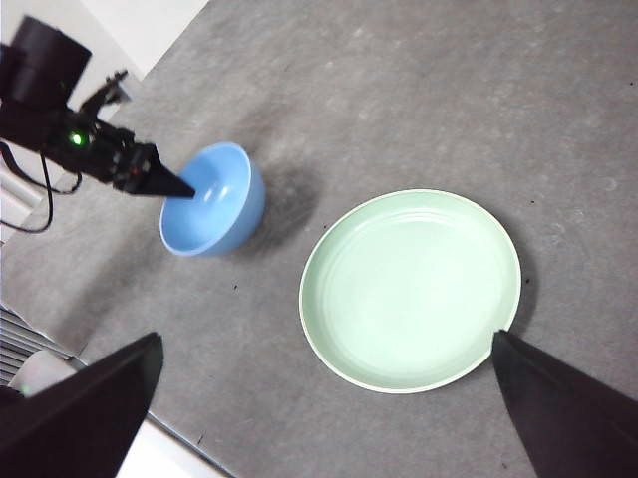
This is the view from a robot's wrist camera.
Operator: Quick one: the spot at pixel (446, 294) nearer the lens than the spot at pixel (45, 333)? True or false?
Robot: True.
Operator: How far does the camera sit from the spot at pixel (10, 413), in centimetres? Use a full sentence.
Robot: The camera is separated from the spot at pixel (10, 413) by 8.1 centimetres.
Operator: Could you tell me how far apart the spot at pixel (45, 333) and the spot at pixel (377, 454) really are, in centimetres? Use a full sentence.
Robot: The distance from the spot at pixel (45, 333) to the spot at pixel (377, 454) is 46.1 centimetres.
Operator: Roughly how much farther back than the spot at pixel (528, 399) is the spot at pixel (234, 91), in centimetres? Use a full sentence.
Robot: Behind the spot at pixel (528, 399), at a greater camera distance, sits the spot at pixel (234, 91), by 61.0 centimetres.
Operator: From where this photo was taken, how far away is the spot at pixel (466, 360), in centimetres? Use a full sentence.
Robot: From the viewpoint of this photo, the spot at pixel (466, 360) is 35.0 centimetres away.
